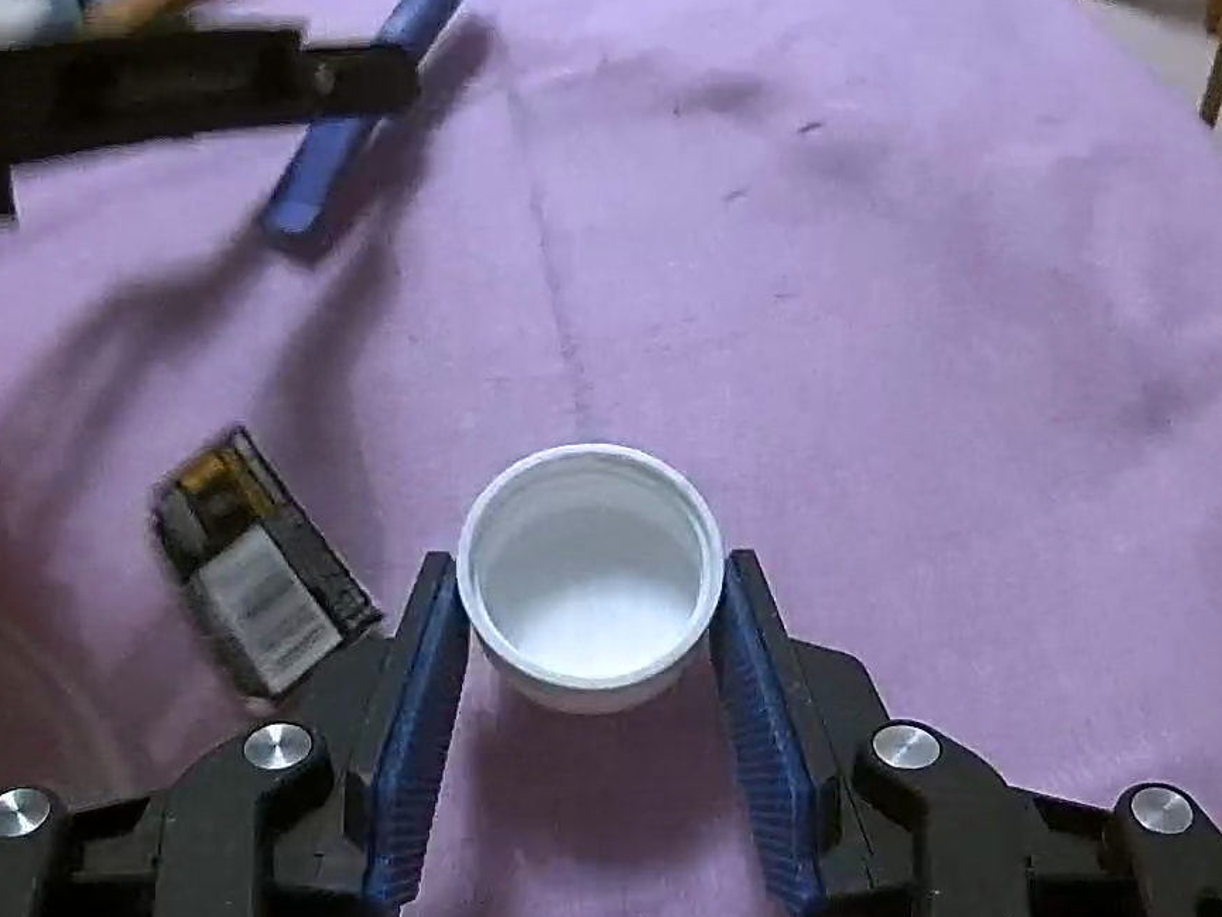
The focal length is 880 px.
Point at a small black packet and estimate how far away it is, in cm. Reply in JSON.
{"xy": [263, 580], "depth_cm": 13.8}
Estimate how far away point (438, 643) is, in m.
0.10
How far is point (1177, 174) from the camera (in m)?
0.15
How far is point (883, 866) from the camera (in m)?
0.07
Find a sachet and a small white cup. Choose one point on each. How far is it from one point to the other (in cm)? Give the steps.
Sachet: at (428, 2), depth ~ 21.4 cm
Small white cup: at (592, 595), depth ~ 11.9 cm
Difference in the image plane ~ 13.6 cm
Depth difference = 21.4 - 11.9 = 9.5 cm
Total distance = sqrt(difference in the image plane**2 + depth difference**2) = sqrt(13.6**2 + 9.5**2) = 16.6 cm
